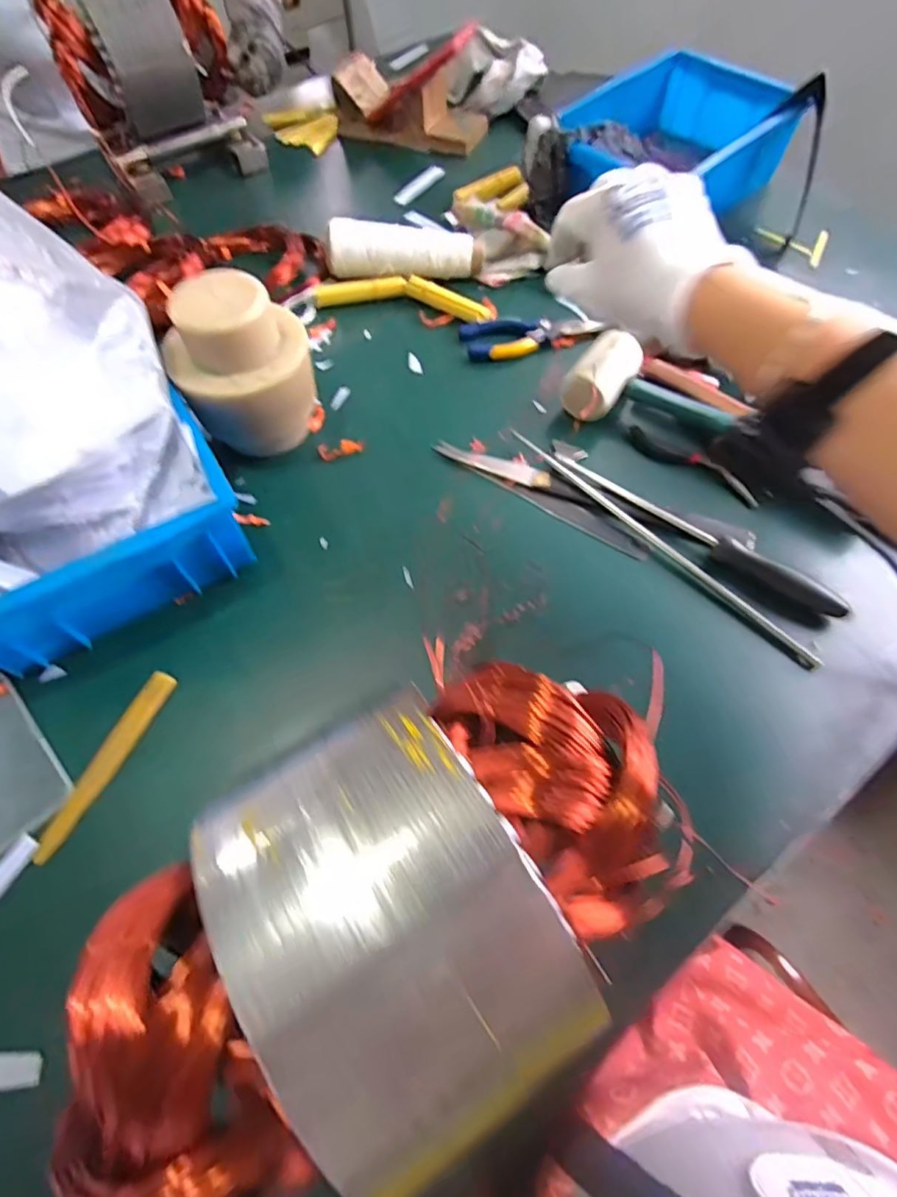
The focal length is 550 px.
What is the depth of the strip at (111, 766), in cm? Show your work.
Edge pixels: (169, 675), (34, 864)
Actual size parallel to the image plane ~ 15.5 cm
Size in the image = sqrt((169 - 34)**2 + (864 - 675)**2) = 232 px
Depth = focal length * actual size / size in the image = 550 * 15.5 / 232 = 36.7 cm
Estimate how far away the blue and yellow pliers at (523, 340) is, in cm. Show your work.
Edge pixels: (463, 344), (605, 329)
Actual size parallel to the image plane ~ 14.6 cm
Size in the image = sqrt((605 - 463)**2 + (344 - 329)**2) = 143 px
Depth = focal length * actual size / size in the image = 550 * 14.6 / 143 = 56.2 cm
